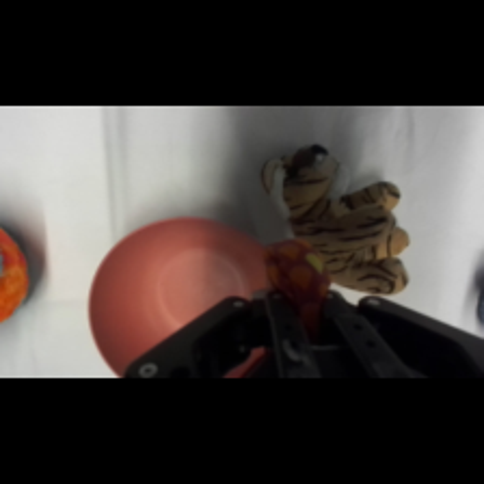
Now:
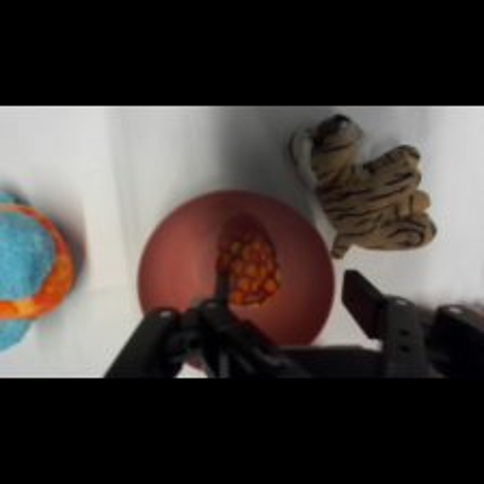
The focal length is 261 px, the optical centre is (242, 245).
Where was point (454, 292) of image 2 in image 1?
hidden
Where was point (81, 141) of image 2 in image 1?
[46, 146]
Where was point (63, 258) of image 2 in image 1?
[15, 270]
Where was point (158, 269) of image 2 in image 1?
[116, 290]
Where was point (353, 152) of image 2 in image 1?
[328, 186]
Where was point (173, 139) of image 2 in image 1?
[145, 152]
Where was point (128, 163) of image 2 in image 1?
[95, 173]
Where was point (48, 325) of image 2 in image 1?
[2, 334]
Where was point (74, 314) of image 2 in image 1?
[30, 325]
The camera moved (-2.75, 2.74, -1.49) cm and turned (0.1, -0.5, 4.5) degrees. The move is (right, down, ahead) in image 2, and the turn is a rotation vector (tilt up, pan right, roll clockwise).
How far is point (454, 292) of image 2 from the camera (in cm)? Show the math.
Same point in image 1: hidden, so can't triangulate
Depth by eye: about 29.8 cm
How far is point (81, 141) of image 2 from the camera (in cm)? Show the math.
Same point in image 1: (46, 146)
Lens distortion: small
Without the rotation = (46, 146) rotated by (-0.1, 0.5, -4.5) degrees = (43, 163)
Parallax in x = 43 - 81 = -38 px
Pixels from centre = 43 - 242 = -199 px
Depth = (focal length * move right - pixels from centre * move ahead) / parallax = (261 * (-2.75) - (-199) * (-1.49)) / (-38) = (-717.75 - 296.51) / (-38) = -1014.26 / (-38) = 26.7 cm
